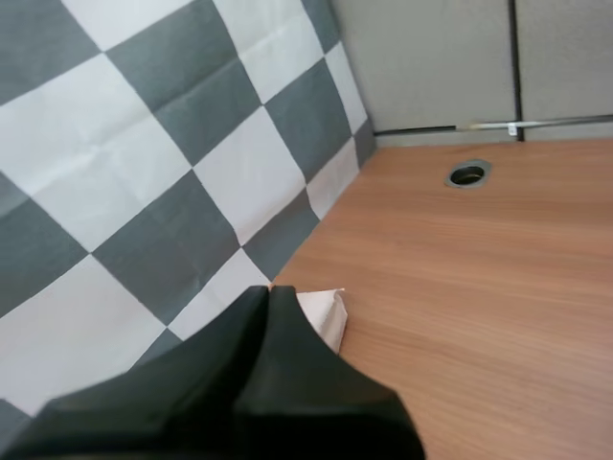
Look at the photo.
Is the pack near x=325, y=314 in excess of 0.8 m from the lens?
No.

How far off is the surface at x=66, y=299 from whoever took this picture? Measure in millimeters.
Somewhere near 398 mm.

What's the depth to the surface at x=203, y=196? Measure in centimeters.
About 49.7 cm from the camera.

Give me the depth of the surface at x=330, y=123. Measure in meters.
The surface at x=330, y=123 sits about 0.667 m away.

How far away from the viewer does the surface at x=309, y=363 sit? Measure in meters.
About 0.074 m from the camera.

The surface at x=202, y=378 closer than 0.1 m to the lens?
Yes.

